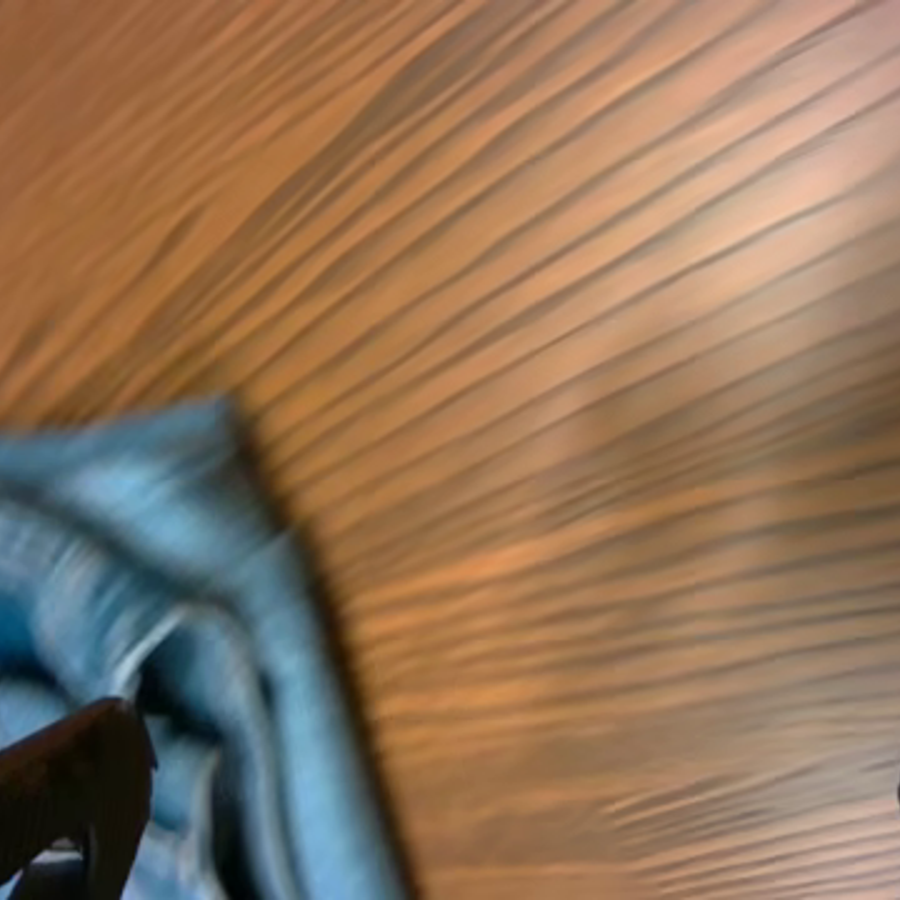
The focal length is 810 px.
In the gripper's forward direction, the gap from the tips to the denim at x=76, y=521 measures 12.8 centimeters.
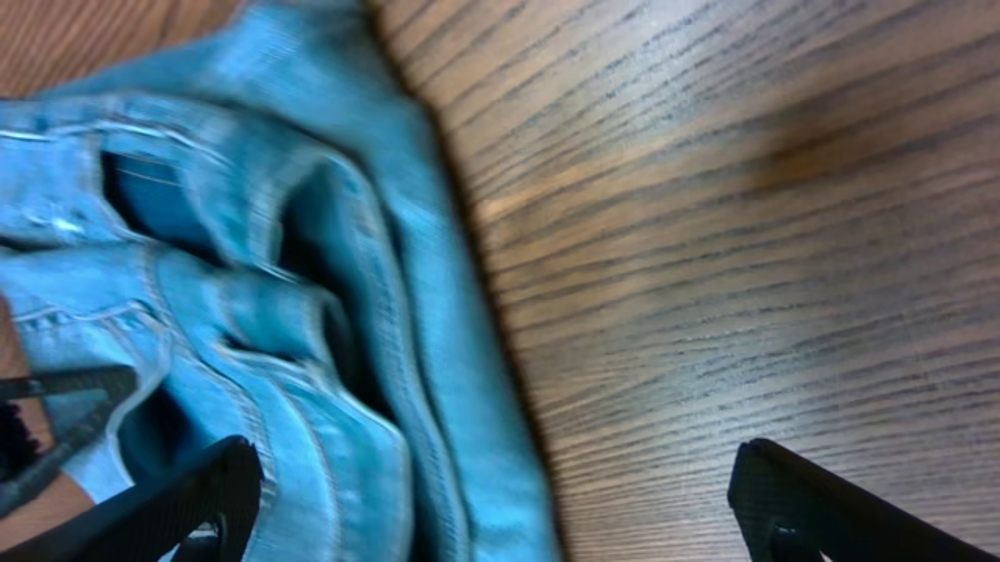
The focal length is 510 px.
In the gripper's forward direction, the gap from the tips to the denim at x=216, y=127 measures 9.9 centimeters.
